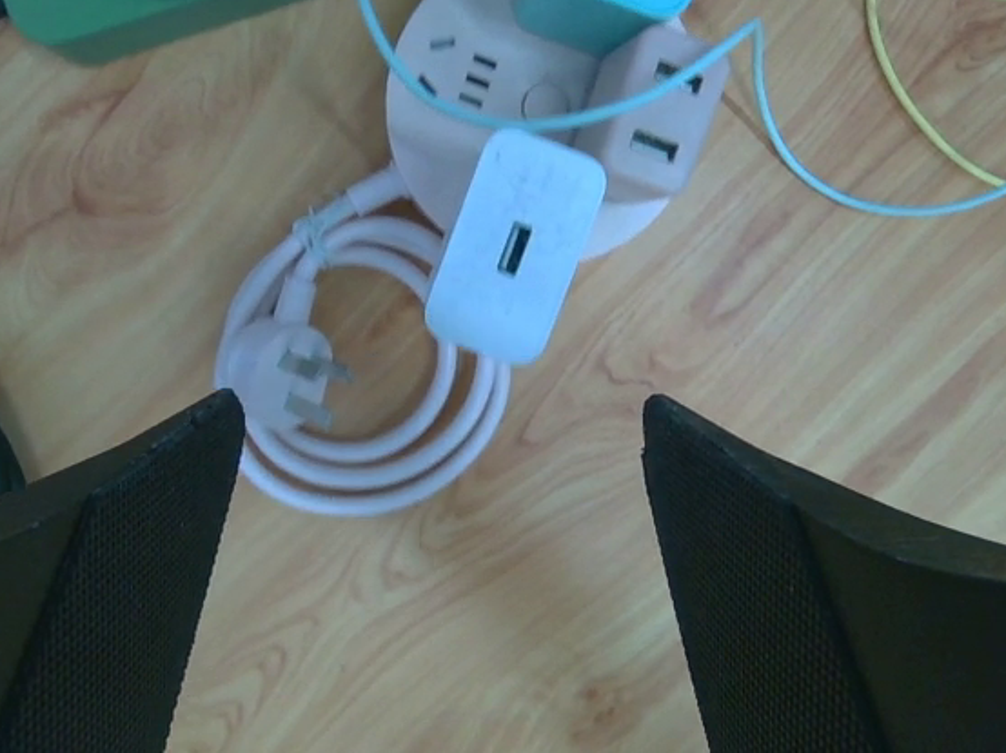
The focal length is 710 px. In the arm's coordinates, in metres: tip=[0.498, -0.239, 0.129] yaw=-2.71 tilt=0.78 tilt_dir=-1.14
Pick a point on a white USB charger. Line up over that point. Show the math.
White USB charger: pixel (512, 247)
Going straight down, the gripper lands at: (442, 356)
Gap right in the picture ~ 0.017 m
Gap up in the picture ~ 0.036 m
Picture right, in the arm's axes = (cos(yaw), sin(yaw)) = (cos(-2.71), sin(-2.71)) = (-0.908, -0.418)
Picture up, in the arm's axes = (-sin(yaw), cos(yaw)) = (0.418, -0.908)
Move = gap right * picture right + gap up * picture up = 0.017 * (-0.908, -0.418) + 0.036 * (0.418, -0.908) = (0.000, -0.040) m
Target = tip + move = (0.498, -0.239) + (0.000, -0.040) = (0.498, -0.279) m
Length of the move = sqrt(0.000**2 + (-0.040)**2) = 0.040 m
Lined up before the move (within 0.02 m)? 0.040 >= 0.02, so no
